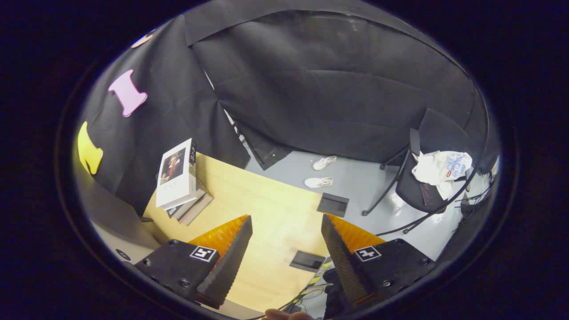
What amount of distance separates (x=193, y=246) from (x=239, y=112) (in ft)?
2.83

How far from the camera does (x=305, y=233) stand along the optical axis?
260 millimetres

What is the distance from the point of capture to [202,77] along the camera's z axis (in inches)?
20.99

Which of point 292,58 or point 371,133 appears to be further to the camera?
point 371,133

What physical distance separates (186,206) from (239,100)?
673mm

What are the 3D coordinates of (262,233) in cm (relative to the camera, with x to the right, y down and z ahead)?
(-4.8, 17.1, 27.2)

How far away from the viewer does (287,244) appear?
9.89 inches

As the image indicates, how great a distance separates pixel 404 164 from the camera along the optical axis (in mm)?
446

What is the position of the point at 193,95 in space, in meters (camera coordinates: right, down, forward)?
(-0.464, -0.390, 0.533)

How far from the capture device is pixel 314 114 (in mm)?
678

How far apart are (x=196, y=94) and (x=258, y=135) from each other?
1.734 feet

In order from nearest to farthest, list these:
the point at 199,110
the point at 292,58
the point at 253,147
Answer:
the point at 292,58
the point at 199,110
the point at 253,147

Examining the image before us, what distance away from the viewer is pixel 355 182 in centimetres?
86.0

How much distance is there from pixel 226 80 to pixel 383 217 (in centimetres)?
127.3

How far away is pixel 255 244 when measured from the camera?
0.849 ft

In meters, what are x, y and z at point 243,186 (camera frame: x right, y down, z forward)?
(-0.105, 0.065, 0.343)

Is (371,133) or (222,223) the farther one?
(371,133)

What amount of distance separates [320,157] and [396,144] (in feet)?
1.81

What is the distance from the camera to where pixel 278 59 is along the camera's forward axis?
0.45 metres

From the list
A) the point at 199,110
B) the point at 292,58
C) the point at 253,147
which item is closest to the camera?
the point at 292,58

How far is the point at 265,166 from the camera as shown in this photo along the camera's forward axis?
3.568 ft

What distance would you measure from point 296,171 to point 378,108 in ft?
2.31

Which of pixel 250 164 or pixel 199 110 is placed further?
pixel 250 164
